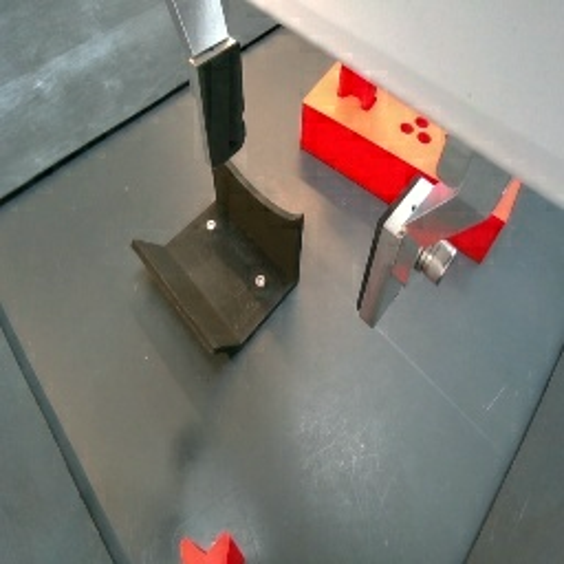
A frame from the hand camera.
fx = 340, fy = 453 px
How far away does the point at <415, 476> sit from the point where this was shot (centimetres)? Its depth is about 26.8 centimetres.
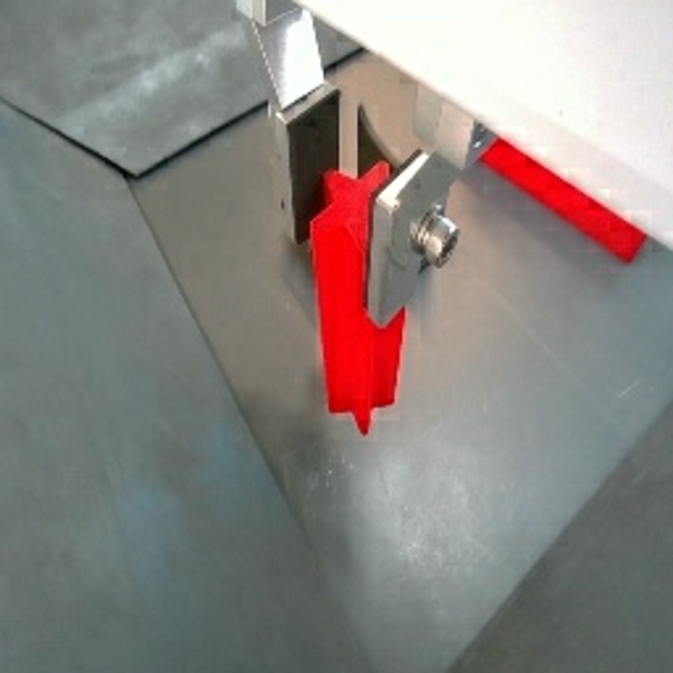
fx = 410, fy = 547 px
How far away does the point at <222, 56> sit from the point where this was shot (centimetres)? Its depth is about 52.7 centimetres.
